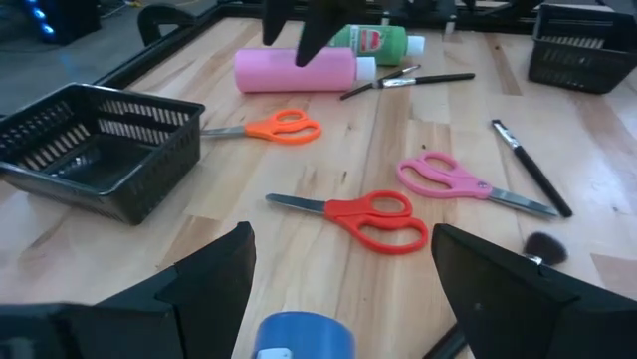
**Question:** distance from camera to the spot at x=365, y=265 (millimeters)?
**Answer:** 219 mm

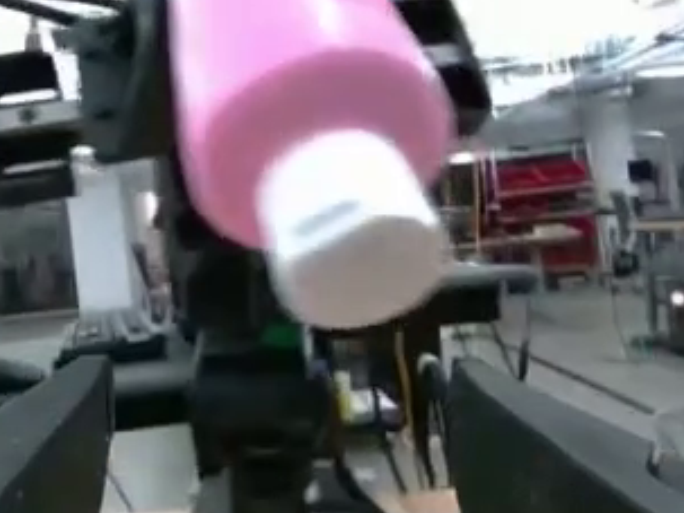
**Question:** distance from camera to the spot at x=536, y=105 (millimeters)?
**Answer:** 4964 mm

